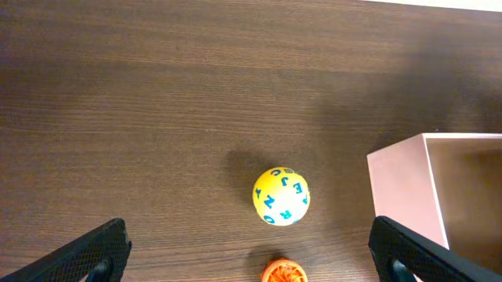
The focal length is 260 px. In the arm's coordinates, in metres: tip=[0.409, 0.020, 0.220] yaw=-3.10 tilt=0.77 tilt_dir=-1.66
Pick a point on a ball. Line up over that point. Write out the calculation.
Ball: at (281, 194)
Spot straight below the gripper: (228, 224)
Offset right in the picture: about 0.052 m
Offset up in the picture: about 0.031 m
Picture right, in the arm's axes = (cos(yaw), sin(yaw)) = (cos(-3.10), sin(-3.10)) = (-0.999, -0.042)
Picture up, in the arm's axes = (-sin(yaw), cos(yaw)) = (0.042, -0.999)
Move = offset right * picture right + offset up * picture up = 0.052 * (-0.999, -0.042) + 0.031 * (0.042, -0.999) = (-0.051, -0.033) m
Goal = tip + move = (0.409, 0.020) + (-0.051, -0.033) = (0.358, -0.013) m
Distance to move = sqrt((-0.051)^2 + (-0.033)^2) = 0.061 m
Lined up before moving (within 0.02 m)? 0.061 >= 0.02, so no
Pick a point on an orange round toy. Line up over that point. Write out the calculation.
Orange round toy: at (283, 270)
Spot straight below the gripper: (228, 224)
Offset right in the picture: about 0.063 m
Offset up in the picture: about -0.050 m
Picture right, in the arm's axes = (cos(yaw), sin(yaw)) = (cos(-3.10), sin(-3.10)) = (-0.999, -0.042)
Picture up, in the arm's axes = (-sin(yaw), cos(yaw)) = (0.042, -0.999)
Move = offset right * picture right + offset up * picture up = 0.063 * (-0.999, -0.042) + (-0.050) * (0.042, -0.999) = (-0.065, 0.047) m
Goal = tip + move = (0.409, 0.020) + (-0.065, 0.047) = (0.344, 0.067) m
Distance to move = sqrt((-0.065)^2 + 0.047^2) = 0.080 m
Lined up before moving (within 0.02 m)? 0.080 >= 0.02, so no
